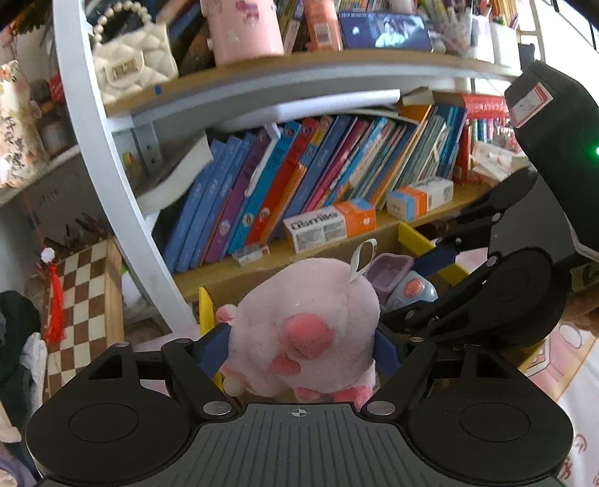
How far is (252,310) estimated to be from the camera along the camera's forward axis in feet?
0.424

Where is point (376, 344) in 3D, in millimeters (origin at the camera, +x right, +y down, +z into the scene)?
(34, 39, 120)

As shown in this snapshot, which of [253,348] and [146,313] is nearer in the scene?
[253,348]

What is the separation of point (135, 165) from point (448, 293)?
525 millimetres

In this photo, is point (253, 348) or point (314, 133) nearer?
point (253, 348)

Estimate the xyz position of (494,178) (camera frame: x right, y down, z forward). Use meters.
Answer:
(0.366, -0.150, 0.418)

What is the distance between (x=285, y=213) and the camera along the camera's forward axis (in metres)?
0.453

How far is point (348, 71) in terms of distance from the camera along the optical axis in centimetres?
40.2

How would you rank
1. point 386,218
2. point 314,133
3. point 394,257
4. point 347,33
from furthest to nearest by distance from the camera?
point 386,218
point 314,133
point 347,33
point 394,257

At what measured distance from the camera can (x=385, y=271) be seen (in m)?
0.206

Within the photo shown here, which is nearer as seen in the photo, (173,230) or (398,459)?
(398,459)

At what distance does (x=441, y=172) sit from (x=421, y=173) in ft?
0.211

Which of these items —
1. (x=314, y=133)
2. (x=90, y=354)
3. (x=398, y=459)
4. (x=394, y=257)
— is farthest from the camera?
(x=314, y=133)

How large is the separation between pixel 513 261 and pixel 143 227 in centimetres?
36.2

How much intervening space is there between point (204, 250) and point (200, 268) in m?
0.031

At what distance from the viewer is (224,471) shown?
0.040 m

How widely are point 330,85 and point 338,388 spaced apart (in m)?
0.588

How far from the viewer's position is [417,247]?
0.282m

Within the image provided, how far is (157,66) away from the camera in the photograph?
0.775 ft

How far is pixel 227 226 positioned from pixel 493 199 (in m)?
0.371

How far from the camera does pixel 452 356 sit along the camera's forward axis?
0.269 feet

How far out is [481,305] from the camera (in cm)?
10.6

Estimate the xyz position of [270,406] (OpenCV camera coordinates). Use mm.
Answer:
(-7, 36, 61)
